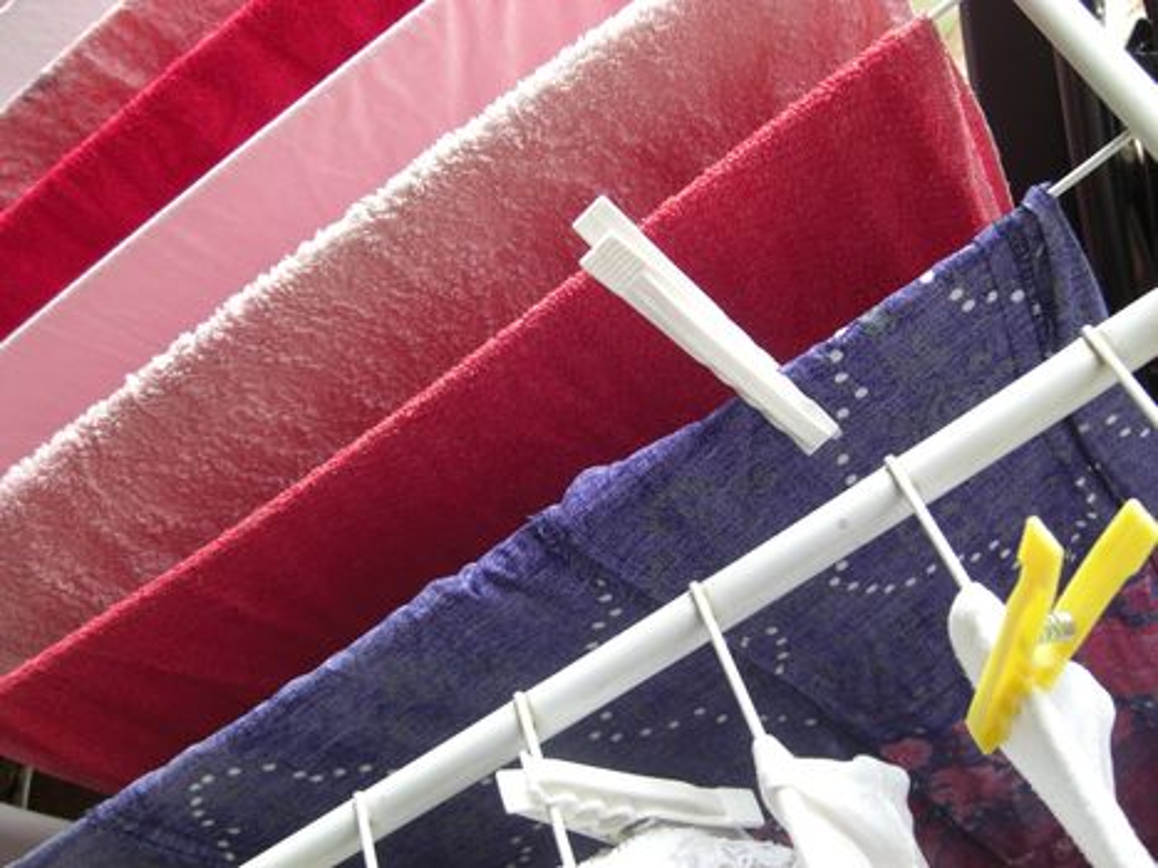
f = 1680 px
object length the white plastic clothespin at (621, 799) (inches)	3
